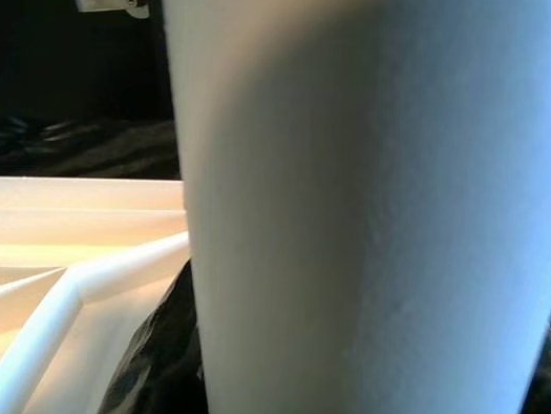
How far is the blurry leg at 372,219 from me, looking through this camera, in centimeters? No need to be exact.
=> Somewhere near 5 centimeters.
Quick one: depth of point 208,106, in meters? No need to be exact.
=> Point 208,106 sits about 0.05 meters away.
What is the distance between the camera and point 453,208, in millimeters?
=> 52 millimeters from the camera.
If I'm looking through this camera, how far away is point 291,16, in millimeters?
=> It's roughly 46 millimeters from the lens.
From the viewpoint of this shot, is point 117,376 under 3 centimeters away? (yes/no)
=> no
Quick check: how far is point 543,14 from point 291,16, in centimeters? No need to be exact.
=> Approximately 3 centimeters.
